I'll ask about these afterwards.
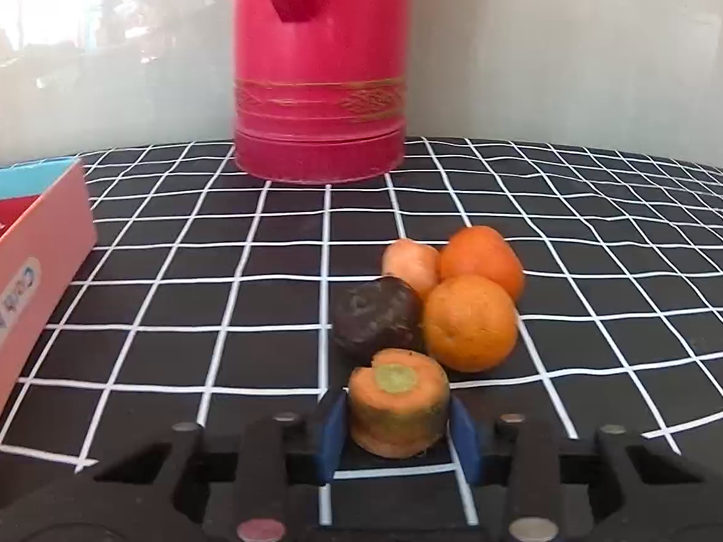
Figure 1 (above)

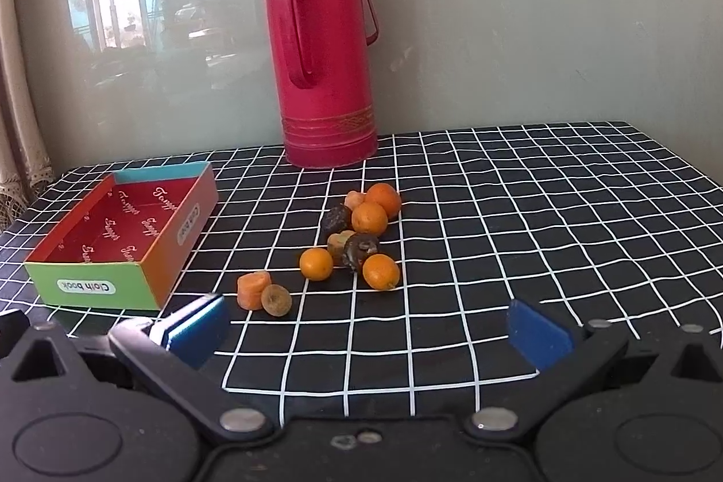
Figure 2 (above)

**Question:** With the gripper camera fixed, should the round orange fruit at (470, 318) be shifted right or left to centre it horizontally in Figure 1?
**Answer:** left

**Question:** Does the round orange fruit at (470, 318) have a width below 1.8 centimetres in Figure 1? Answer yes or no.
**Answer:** no

